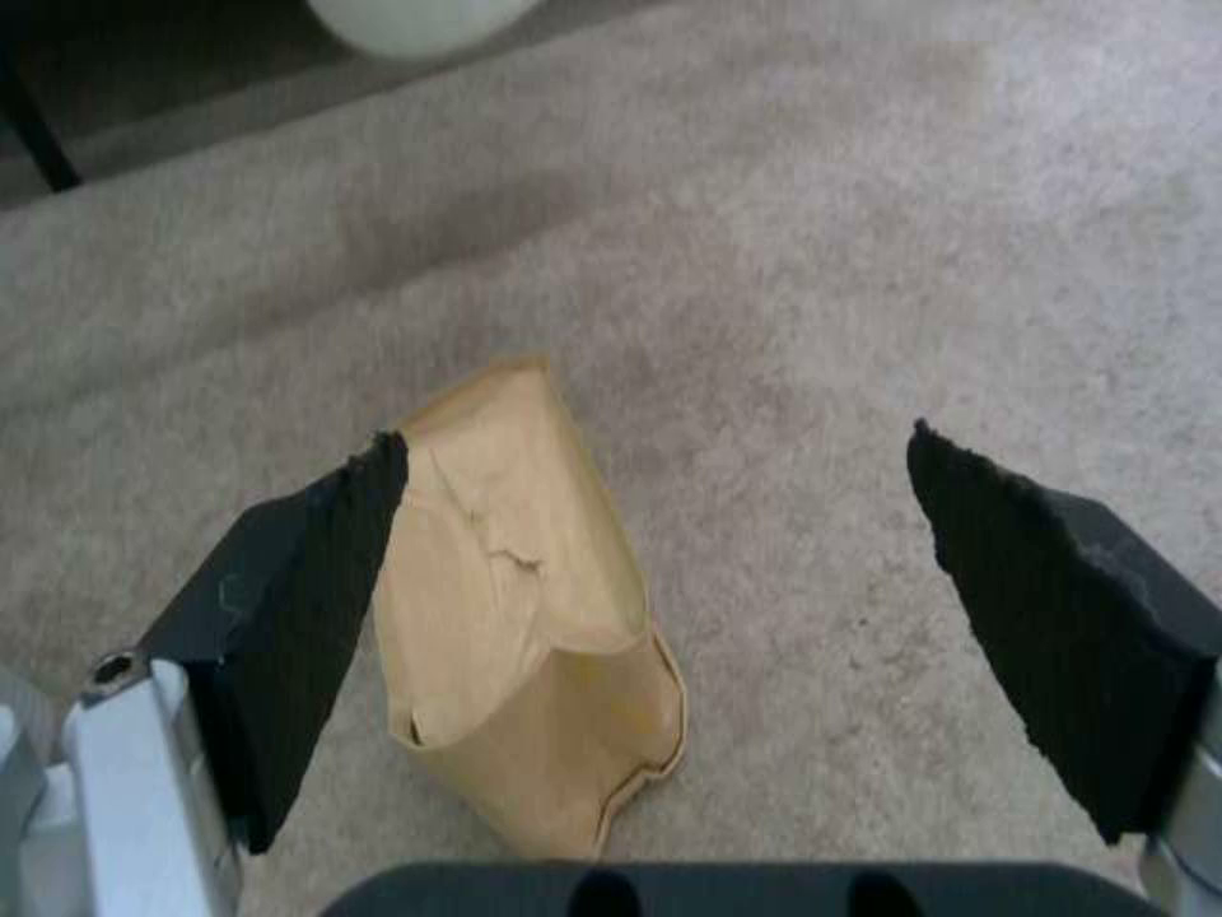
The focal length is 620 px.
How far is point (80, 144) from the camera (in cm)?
72.4
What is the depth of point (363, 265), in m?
0.501
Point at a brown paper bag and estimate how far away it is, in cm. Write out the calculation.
Pixel: (536, 685)
Opposite edges: (384, 674), (641, 574)
Apparent span = sqrt((641 - 384)**2 + (674 - 574)**2) = 276 px
Actual span ~ 9.6 cm
Distance = focal length * actual span / apparent span = 620 * 9.6 / 276 = 21.6 cm
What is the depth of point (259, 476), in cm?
37.4
